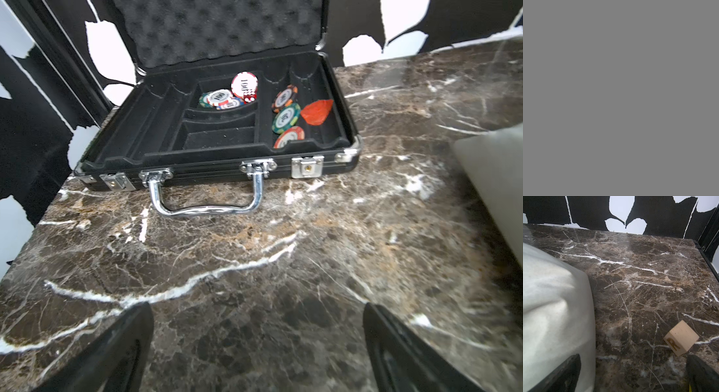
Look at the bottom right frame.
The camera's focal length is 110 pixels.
- Work out how far left or right the block at (681, 337) is from the claw. Answer in a sentence.
- For the fingers to line up with the block at (681, 337), the hand should shift 65 mm right.
- what is distance of the block at (681, 337) to the camera
Answer in a sentence.
- The camera is separated from the block at (681, 337) by 148 mm.
